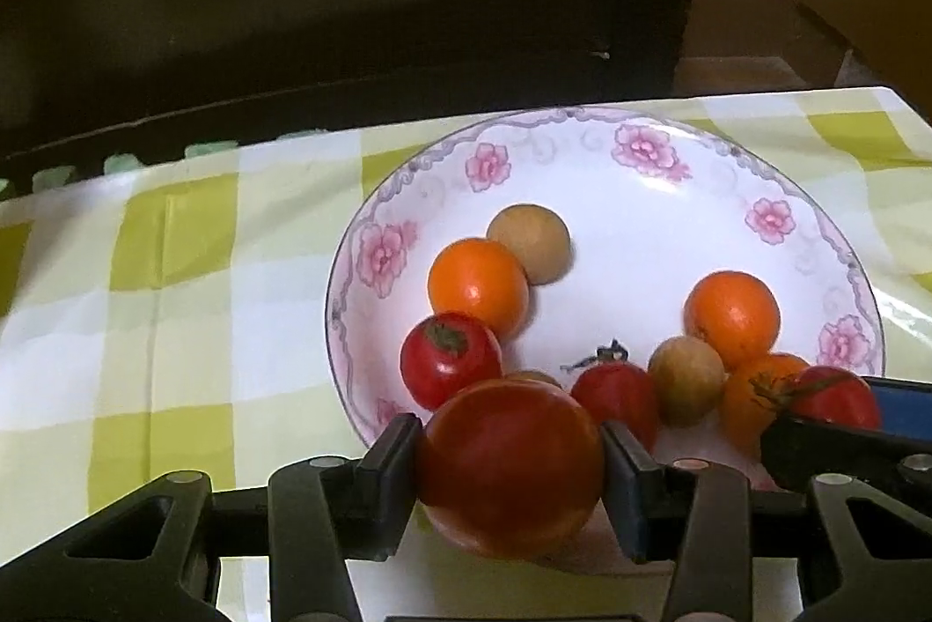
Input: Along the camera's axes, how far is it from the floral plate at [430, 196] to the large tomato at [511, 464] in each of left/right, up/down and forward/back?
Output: 3.1 centimeters to the right / 6.7 centimeters down / 11.6 centimeters back
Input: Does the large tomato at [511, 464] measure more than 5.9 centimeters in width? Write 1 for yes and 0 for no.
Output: 0
